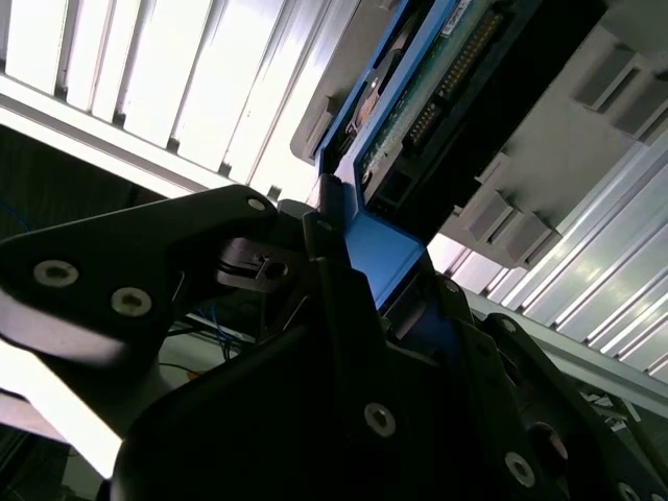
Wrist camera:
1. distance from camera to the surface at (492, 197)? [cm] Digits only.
30.0
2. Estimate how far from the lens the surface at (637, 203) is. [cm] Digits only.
31.0
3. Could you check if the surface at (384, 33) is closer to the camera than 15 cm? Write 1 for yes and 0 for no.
0
